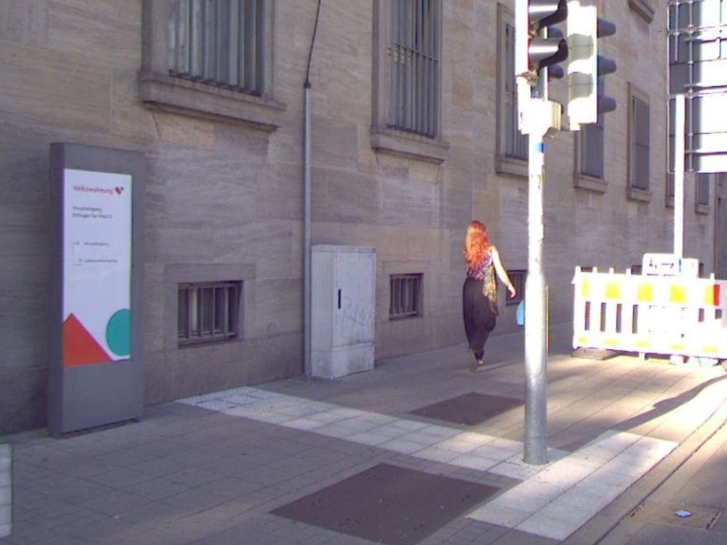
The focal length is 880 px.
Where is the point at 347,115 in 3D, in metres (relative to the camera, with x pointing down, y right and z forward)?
(-1.64, -0.15, 9.56)

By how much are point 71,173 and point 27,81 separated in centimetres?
71

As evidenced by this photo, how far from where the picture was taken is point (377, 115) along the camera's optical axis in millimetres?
10011

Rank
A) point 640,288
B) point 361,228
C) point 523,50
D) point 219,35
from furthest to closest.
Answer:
1. point 640,288
2. point 361,228
3. point 219,35
4. point 523,50

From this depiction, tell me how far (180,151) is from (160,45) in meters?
0.84

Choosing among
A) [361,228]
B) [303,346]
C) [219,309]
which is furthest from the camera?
[361,228]

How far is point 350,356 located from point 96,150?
3642mm

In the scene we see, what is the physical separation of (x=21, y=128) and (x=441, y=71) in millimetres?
6120

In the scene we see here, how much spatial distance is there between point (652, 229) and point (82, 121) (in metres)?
15.8

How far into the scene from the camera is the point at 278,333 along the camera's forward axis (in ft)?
28.4

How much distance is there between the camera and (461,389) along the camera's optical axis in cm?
847

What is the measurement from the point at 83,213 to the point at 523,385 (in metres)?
4.56

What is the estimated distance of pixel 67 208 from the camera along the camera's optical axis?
6150 mm

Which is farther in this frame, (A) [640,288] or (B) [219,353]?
(A) [640,288]

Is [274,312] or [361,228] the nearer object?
[274,312]

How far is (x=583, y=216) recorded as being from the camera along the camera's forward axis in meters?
16.0

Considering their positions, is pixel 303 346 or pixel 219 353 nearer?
pixel 219 353

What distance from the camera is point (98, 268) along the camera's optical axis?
6474 millimetres

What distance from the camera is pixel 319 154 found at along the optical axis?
916 cm

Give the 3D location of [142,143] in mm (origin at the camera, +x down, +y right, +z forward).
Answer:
(-998, -1740, 7220)

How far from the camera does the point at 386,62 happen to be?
399 inches

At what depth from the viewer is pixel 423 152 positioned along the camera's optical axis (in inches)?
425

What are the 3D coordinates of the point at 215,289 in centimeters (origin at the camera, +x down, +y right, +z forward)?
(14, -134, 832)
